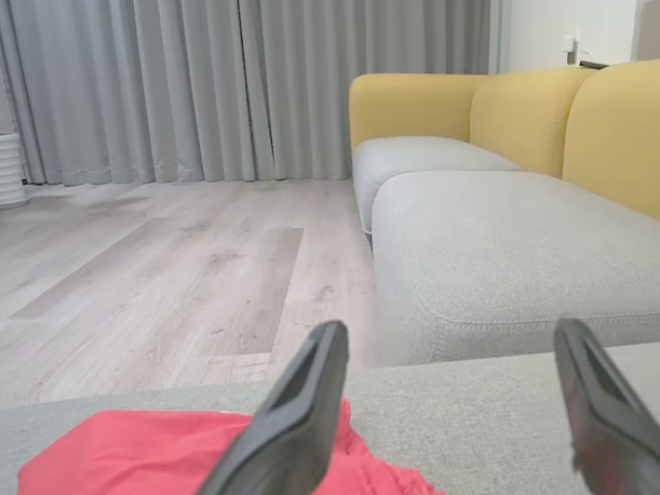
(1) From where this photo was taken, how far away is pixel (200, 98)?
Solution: approx. 356.5 centimetres
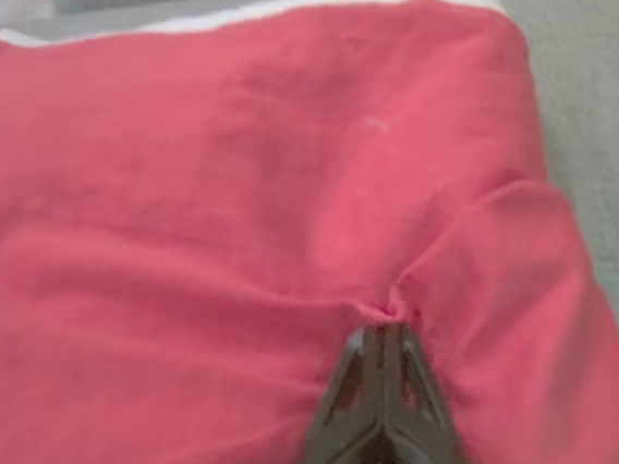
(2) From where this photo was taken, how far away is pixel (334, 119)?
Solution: approx. 13.3 centimetres
